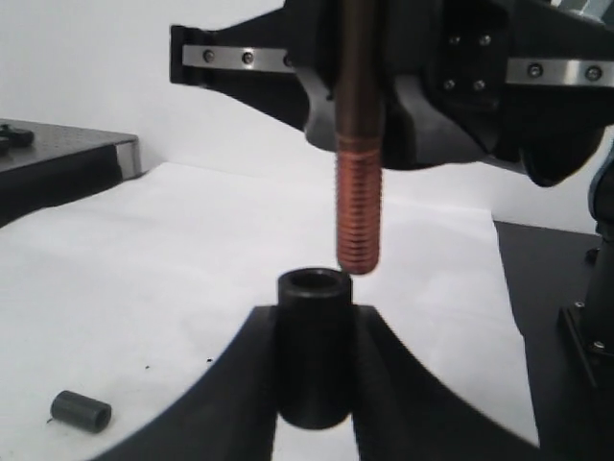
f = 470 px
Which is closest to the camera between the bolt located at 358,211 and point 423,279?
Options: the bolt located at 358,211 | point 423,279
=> the bolt located at 358,211
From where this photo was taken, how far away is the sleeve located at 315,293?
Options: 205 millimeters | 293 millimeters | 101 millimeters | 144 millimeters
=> 101 millimeters
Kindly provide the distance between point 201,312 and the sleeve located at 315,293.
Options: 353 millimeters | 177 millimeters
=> 353 millimeters
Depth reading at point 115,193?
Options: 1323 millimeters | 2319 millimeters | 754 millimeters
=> 754 millimeters
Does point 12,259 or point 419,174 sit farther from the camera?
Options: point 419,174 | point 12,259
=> point 419,174
